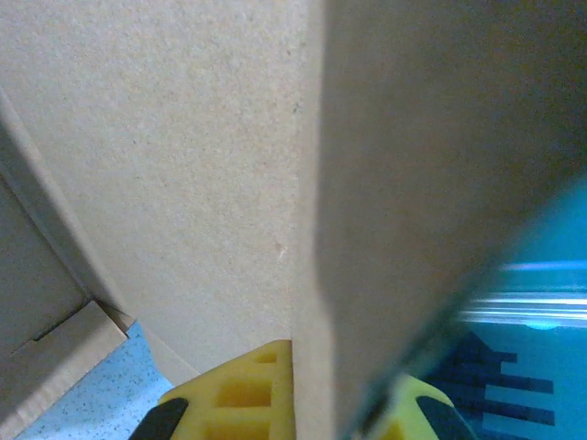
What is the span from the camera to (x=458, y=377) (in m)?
0.573

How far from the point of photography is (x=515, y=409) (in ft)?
1.640

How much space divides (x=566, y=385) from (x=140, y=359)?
0.553 meters

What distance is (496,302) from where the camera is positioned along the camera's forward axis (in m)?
0.605

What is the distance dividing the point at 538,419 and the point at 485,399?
0.221 ft

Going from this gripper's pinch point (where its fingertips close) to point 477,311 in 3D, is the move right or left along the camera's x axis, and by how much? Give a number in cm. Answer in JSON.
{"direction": "right", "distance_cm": 31.8}

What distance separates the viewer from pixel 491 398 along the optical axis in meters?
0.525

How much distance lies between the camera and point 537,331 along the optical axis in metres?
0.560

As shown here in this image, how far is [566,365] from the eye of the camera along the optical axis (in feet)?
1.664

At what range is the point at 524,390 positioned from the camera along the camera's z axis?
510mm

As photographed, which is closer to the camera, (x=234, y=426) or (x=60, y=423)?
(x=234, y=426)

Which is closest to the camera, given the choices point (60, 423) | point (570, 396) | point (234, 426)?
point (234, 426)

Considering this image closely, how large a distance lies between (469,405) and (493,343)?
0.112m

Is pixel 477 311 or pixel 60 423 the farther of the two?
pixel 477 311

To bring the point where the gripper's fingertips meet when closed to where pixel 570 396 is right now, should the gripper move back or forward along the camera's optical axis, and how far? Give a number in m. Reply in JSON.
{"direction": "forward", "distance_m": 0.385}

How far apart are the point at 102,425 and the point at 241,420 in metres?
0.348

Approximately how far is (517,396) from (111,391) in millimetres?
531

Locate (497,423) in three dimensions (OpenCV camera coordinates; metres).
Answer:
(0.285, 0.280, 0.499)

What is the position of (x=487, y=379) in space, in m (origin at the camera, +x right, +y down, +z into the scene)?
(0.296, 0.240, 0.546)

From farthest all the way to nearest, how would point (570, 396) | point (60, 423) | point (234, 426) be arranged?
point (570, 396) > point (60, 423) > point (234, 426)

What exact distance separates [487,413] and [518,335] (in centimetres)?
13.7

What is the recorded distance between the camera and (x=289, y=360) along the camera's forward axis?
0.077m

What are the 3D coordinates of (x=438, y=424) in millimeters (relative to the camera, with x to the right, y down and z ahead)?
(23, 32, 56)

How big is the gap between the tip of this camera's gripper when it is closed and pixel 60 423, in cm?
31.8

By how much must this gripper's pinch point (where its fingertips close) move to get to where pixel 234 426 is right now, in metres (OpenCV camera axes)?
(-0.011, -0.001, -0.034)

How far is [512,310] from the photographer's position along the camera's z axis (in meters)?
0.589
